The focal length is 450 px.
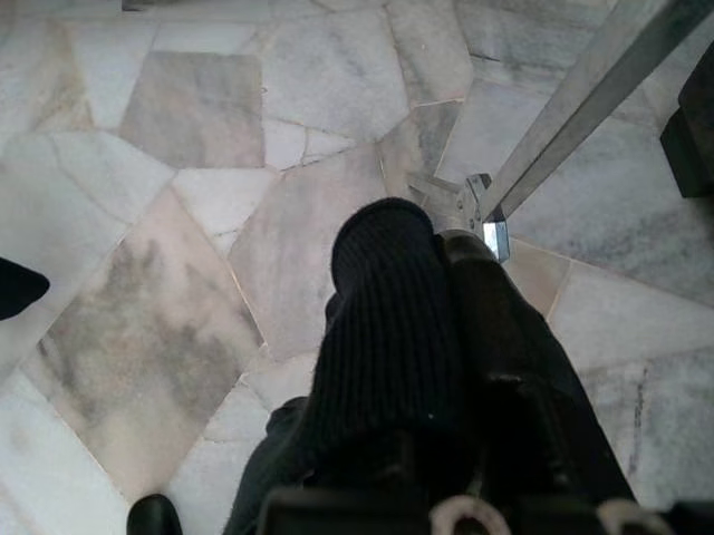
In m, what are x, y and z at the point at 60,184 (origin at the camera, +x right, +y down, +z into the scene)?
(-0.531, -0.143, 0.805)

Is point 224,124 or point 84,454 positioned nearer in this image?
point 84,454

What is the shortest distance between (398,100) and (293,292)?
0.401 meters

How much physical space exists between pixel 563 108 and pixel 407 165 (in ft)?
2.004

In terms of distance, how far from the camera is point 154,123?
2.740 ft

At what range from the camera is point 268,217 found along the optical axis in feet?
2.503

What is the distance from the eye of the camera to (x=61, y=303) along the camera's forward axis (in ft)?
2.391

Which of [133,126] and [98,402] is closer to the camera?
[98,402]

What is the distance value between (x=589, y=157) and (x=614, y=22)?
0.723 meters

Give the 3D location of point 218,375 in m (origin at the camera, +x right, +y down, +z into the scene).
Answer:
(-0.210, 0.168, 0.681)

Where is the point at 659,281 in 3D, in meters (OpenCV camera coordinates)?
(0.475, 0.027, 0.704)

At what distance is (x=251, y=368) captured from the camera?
2.239 feet

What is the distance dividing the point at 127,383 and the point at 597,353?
71.0cm

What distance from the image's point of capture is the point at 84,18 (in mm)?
919

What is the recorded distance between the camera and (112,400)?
67.6 cm

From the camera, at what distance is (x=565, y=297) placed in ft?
2.303

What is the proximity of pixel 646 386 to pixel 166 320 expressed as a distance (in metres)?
0.732

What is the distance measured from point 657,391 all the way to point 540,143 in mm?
625

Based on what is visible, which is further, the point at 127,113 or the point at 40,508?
the point at 127,113

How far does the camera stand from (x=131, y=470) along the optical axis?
0.644 m

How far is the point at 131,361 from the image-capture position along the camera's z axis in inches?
27.30
